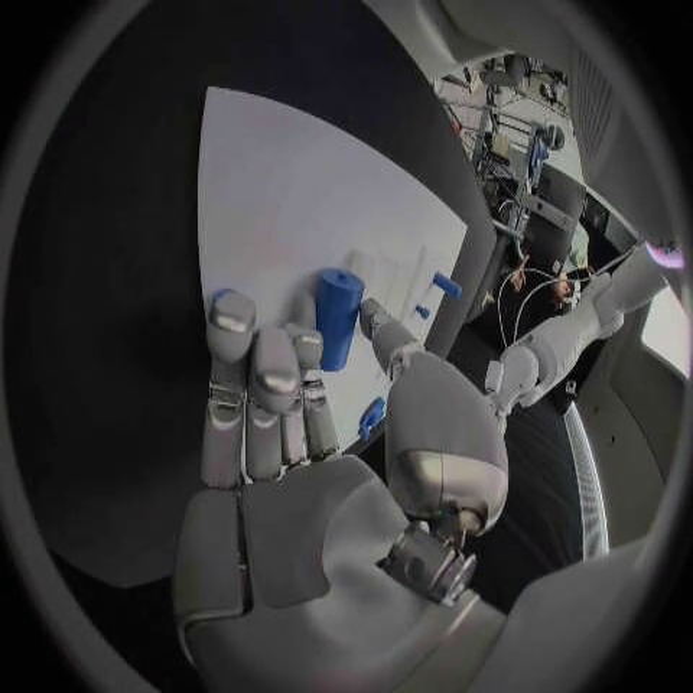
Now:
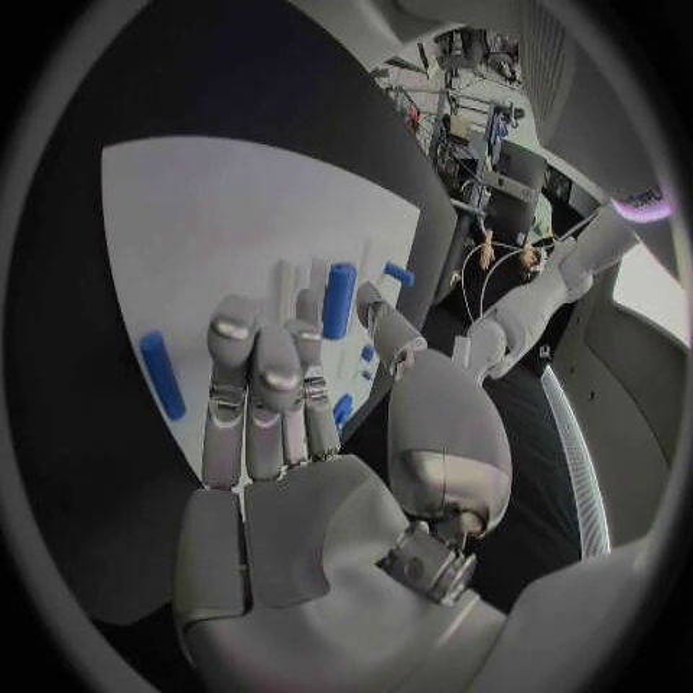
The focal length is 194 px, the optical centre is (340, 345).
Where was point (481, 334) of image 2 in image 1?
[514, 360]
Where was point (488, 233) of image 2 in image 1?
[524, 257]
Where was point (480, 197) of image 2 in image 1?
[518, 219]
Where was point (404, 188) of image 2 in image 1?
[455, 201]
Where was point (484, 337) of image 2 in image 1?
[517, 363]
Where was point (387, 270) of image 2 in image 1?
[436, 280]
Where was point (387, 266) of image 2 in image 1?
[436, 276]
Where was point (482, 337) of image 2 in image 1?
[515, 363]
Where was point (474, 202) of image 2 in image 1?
[512, 224]
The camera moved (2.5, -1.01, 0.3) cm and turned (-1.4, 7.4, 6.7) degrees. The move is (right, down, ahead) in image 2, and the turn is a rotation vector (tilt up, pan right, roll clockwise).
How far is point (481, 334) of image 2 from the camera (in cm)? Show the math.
Same point in image 1: (514, 360)
Lens distortion: too large to triangulate
Depth by eye ≈ 33.6 cm
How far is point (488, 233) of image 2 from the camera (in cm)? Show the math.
Same point in image 1: (524, 257)
Lens distortion: too large to triangulate
Depth by eye ≈ 98.8 cm
